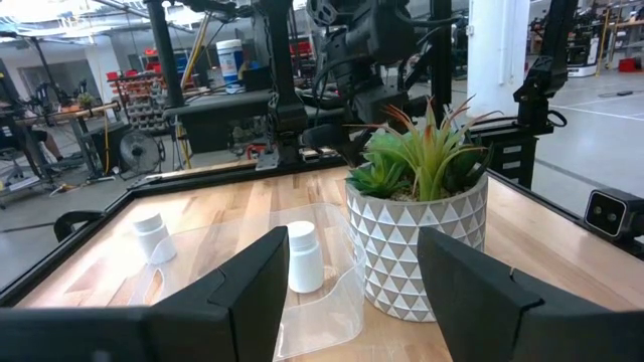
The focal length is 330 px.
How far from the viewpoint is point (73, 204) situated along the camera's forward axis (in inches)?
123.34

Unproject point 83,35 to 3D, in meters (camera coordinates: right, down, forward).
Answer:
(-2.885, -1.772, 3.845)

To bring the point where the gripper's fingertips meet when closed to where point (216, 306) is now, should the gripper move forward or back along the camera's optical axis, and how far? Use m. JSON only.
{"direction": "back", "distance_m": 0.051}

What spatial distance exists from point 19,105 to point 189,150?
3.642 m

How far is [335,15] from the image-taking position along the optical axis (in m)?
0.394

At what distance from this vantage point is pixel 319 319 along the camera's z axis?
29.7cm

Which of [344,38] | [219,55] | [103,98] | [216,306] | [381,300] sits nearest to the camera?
[216,306]

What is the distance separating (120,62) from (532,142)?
4.617 meters

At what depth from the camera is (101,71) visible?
400.6 cm

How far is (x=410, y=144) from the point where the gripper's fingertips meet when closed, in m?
0.191

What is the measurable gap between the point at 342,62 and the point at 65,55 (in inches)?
191.82

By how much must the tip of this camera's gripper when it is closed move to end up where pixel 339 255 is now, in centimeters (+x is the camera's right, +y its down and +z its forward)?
(0.9, 7.4, 31.3)

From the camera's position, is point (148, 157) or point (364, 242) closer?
point (364, 242)

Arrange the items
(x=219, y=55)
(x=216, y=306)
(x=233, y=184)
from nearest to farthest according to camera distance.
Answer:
(x=216, y=306), (x=233, y=184), (x=219, y=55)

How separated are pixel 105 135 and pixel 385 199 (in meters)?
4.023

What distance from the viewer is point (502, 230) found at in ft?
1.471

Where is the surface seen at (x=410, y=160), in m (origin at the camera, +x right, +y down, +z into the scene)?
(0.075, -0.021, 0.285)

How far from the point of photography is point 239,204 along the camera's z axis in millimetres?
649

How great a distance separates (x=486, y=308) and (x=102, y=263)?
586 millimetres

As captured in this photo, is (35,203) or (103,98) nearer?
(35,203)

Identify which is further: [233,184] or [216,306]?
[233,184]

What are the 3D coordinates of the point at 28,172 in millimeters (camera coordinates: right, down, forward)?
(-3428, -134, 3731)

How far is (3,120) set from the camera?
3401 millimetres

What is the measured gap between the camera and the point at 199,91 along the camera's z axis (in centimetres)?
128.1

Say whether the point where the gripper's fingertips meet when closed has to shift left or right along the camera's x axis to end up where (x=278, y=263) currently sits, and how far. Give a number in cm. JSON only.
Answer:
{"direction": "left", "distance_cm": 2.3}

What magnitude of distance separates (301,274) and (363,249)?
0.303 feet

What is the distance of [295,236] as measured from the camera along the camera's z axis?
1.136 ft
